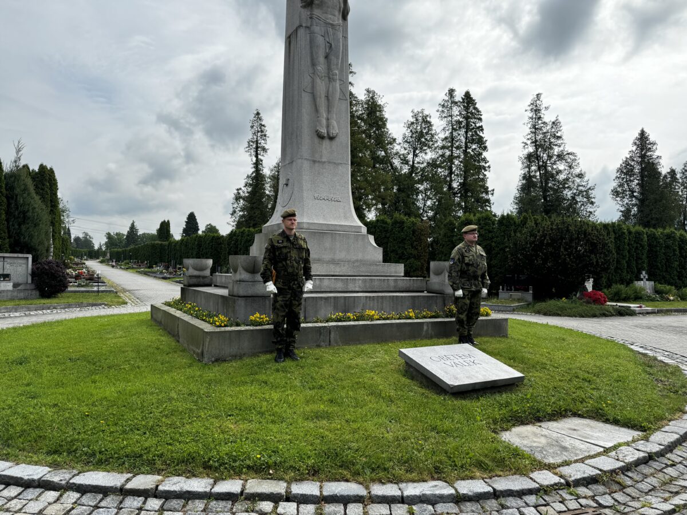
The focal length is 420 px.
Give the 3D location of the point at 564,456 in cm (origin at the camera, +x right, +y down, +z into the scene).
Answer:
(175, 158, 333)

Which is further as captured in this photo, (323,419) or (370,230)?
(370,230)

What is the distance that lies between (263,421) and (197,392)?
100 centimetres

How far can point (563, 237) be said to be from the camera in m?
16.4

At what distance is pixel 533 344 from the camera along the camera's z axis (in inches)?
269

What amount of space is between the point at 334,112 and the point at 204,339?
5.82m

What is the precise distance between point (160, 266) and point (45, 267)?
1373 inches

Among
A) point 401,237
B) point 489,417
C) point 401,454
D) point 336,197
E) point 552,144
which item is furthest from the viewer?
point 552,144

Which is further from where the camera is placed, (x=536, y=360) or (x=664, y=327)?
(x=664, y=327)

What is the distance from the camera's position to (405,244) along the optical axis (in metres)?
21.8

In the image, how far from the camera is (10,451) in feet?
10.3

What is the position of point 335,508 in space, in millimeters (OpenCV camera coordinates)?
(-51, 1545, 2582)

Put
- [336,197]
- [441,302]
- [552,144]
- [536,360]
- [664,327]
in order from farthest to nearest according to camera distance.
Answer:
[552,144]
[664,327]
[336,197]
[441,302]
[536,360]

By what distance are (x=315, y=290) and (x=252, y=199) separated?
34392 mm

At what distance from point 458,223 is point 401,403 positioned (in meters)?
17.1

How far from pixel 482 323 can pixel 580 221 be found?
1223 centimetres

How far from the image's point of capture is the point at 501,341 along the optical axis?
22.2ft

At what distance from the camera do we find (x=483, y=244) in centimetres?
1978

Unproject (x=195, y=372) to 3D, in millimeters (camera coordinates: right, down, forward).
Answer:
(-1693, 1313, 4797)

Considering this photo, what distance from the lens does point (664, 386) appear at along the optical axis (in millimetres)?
5480

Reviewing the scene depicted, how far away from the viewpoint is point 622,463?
3.25m

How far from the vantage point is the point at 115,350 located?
5.97 metres
